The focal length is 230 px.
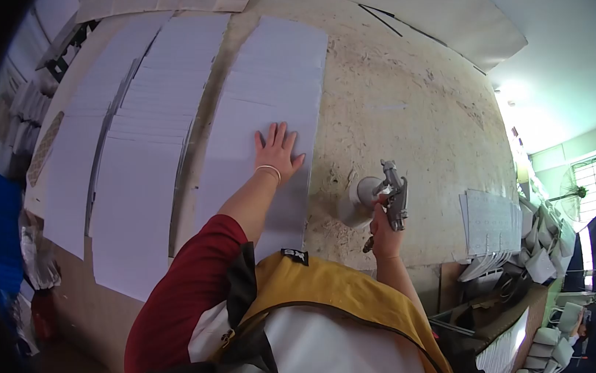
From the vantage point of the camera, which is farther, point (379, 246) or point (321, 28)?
point (321, 28)

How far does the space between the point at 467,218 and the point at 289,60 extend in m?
0.860

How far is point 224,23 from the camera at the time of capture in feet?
2.061

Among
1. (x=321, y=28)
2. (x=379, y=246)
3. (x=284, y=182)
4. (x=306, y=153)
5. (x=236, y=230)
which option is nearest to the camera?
(x=236, y=230)

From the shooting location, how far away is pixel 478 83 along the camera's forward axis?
3.072 feet

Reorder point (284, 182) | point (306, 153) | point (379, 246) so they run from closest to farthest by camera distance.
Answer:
point (379, 246)
point (284, 182)
point (306, 153)

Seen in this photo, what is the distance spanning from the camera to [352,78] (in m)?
0.708

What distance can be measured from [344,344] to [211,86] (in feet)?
2.236

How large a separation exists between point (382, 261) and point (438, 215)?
420 mm

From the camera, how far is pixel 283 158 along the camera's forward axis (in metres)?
0.532

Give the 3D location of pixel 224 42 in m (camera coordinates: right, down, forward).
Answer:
(-0.267, -0.493, 0.637)

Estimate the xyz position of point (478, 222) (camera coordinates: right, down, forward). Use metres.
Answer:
(0.719, 0.145, 0.684)

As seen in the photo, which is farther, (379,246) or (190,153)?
(190,153)

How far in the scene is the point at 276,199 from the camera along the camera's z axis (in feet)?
1.667

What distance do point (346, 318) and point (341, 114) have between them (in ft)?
1.926

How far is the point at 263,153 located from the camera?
1.751 feet

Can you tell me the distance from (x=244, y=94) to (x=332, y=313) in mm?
547

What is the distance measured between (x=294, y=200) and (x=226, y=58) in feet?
1.671

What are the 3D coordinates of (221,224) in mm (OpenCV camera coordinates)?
(-111, 53, 307)

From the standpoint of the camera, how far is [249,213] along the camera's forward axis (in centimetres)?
39.2

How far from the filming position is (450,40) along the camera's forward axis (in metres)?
0.897

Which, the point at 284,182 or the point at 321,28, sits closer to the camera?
the point at 284,182

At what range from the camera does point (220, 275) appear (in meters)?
0.207
